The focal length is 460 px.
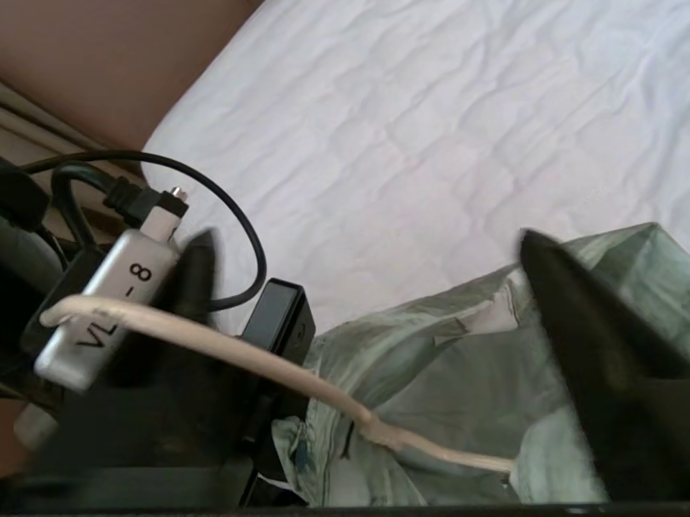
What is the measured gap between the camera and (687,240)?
1.424ft

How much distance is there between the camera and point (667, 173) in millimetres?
461

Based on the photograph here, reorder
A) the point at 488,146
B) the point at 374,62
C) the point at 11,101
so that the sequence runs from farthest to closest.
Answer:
the point at 11,101 → the point at 374,62 → the point at 488,146

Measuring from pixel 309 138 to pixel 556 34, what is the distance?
0.342 m

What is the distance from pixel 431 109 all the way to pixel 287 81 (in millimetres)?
251

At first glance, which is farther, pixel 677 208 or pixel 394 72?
pixel 394 72

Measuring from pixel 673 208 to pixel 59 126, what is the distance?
1.518 m

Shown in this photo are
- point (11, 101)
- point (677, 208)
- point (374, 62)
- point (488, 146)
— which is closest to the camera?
point (677, 208)

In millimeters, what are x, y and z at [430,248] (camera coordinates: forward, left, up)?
(549, -99, 12)

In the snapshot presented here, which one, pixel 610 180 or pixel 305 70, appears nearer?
pixel 610 180

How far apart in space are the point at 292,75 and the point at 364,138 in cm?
18.4

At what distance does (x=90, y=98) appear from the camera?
1.441 metres

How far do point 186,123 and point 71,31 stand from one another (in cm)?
81.2

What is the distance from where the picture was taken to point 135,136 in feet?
5.274

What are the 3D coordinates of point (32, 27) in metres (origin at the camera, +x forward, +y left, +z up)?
(1.239, 0.853, 0.630)

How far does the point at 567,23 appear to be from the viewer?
1.812 feet

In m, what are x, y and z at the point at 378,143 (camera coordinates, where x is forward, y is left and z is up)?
(0.625, -0.044, 0.155)

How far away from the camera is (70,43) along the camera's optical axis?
4.309ft

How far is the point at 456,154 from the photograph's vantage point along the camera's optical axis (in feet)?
1.876

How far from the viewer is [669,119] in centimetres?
47.4

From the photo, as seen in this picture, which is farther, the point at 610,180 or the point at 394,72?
the point at 394,72

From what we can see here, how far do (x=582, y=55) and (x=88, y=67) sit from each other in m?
1.396

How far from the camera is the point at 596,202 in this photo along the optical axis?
485 millimetres
